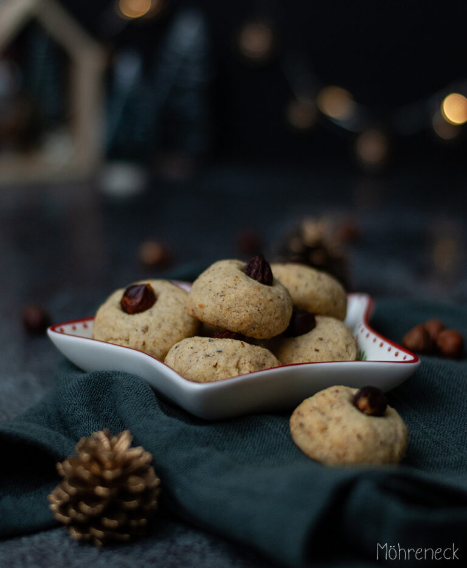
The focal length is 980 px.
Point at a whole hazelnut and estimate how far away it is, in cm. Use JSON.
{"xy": [418, 340], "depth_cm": 46.8}
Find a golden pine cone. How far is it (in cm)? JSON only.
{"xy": [106, 489], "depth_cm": 32.3}
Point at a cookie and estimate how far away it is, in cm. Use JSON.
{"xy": [346, 430], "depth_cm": 33.9}
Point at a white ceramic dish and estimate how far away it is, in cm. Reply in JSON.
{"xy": [248, 386], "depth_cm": 35.7}
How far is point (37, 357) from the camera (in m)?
0.489
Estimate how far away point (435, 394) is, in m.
0.411
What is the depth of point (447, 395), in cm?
41.1
